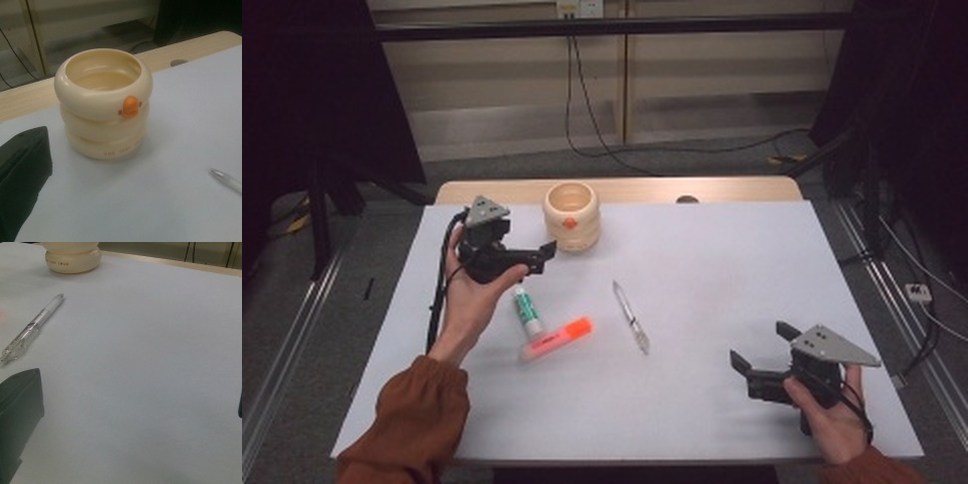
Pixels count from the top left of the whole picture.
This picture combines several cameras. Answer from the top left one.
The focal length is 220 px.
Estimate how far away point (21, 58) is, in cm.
157.1
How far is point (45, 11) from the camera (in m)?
1.270
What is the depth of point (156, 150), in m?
0.280
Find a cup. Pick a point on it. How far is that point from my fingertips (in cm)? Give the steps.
Where the fingertips would meet: at (146, 135), depth ~ 11.4 cm
Cup: at (103, 104), depth ~ 20.1 cm
Forward = object depth - fingertip depth = 20.1 - 11.4 = 8.7 cm
Right of the fingertips ~ -3.2 cm
Down from the fingertips ~ -2.3 cm
Straight-line distance = sqrt(forward**2 + right**2 + down**2) = sqrt(8.7**2 + (-3.2)**2 + (-2.3)**2) = 9.6 cm
